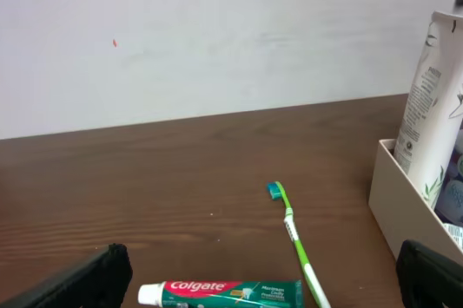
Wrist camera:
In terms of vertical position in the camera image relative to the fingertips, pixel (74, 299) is further down.
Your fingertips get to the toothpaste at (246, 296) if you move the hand 0.9 cm to the left, 14.3 cm down and 9.4 cm forward.
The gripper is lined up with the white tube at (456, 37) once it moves 14.8 cm to the right and 6.1 cm up.
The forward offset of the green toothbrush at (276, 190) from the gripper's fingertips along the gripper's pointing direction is 24.7 cm.
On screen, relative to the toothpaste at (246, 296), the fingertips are higher.
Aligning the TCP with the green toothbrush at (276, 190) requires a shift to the right.
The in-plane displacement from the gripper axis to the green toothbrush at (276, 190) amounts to 2.6 cm to the right and 13.3 cm down.
